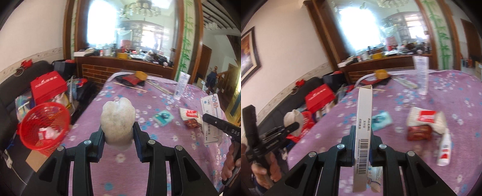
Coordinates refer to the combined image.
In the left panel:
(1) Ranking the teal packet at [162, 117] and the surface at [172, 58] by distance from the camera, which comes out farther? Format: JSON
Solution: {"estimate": "surface at [172, 58]"}
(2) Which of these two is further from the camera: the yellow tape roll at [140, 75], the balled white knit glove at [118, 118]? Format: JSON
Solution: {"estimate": "yellow tape roll"}
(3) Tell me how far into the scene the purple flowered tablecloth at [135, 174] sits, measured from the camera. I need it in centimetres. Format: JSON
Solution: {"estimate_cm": 16.1}
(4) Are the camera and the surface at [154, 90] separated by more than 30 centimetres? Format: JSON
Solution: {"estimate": true}
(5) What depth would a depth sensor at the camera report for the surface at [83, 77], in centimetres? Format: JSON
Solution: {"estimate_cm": 117.9}
